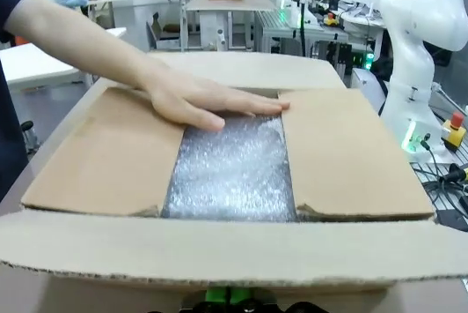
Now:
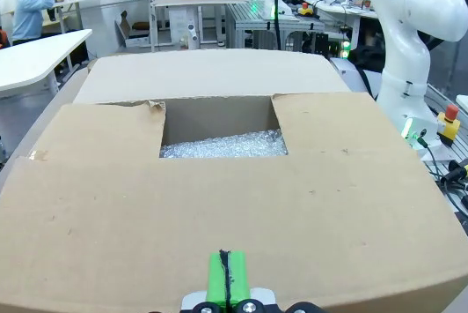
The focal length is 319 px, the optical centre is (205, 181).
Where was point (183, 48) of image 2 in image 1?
[211, 51]
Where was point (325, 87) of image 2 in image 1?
[323, 85]
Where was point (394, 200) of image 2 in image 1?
[361, 165]
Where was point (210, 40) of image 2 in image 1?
[239, 45]
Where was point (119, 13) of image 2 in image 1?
[151, 15]
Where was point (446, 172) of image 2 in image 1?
[446, 173]
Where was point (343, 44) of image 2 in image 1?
[367, 56]
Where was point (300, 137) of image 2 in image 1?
[294, 119]
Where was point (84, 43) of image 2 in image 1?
hidden
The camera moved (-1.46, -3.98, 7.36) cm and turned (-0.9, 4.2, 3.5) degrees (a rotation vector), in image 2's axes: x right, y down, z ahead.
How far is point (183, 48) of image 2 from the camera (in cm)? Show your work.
In image 1: (211, 51)
Lens distortion: too large to triangulate
Depth by eye ≈ 212.4 cm
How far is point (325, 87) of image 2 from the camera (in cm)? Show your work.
In image 1: (323, 85)
Lens distortion: too large to triangulate
Depth by eye ≈ 35.3 cm
